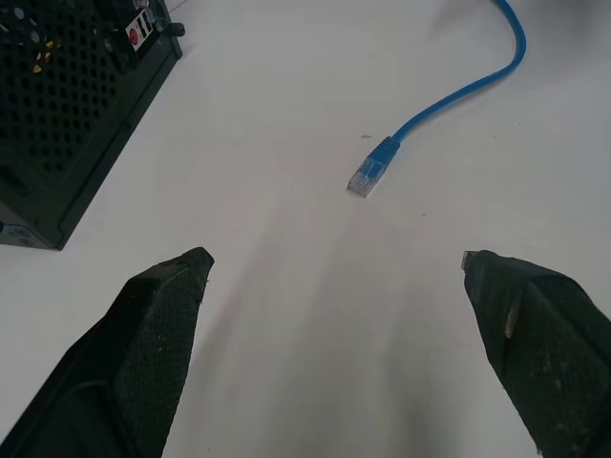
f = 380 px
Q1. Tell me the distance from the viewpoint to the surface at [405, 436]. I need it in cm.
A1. 13.2 cm

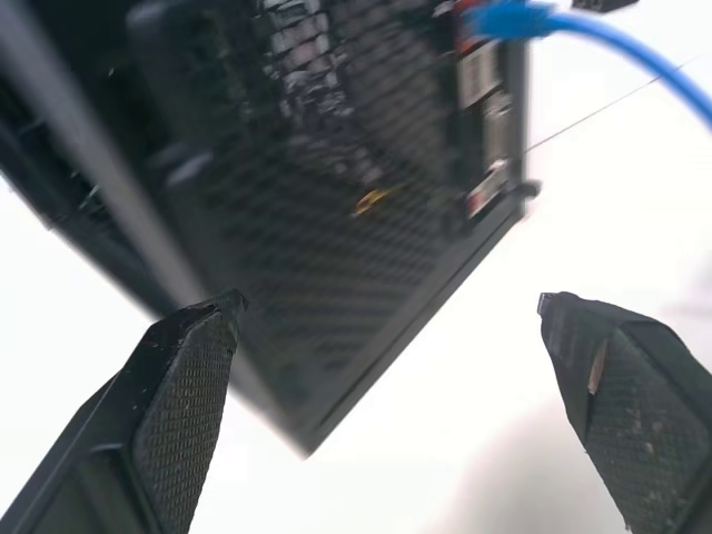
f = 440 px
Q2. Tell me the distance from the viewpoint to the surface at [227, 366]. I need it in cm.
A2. 9.2 cm

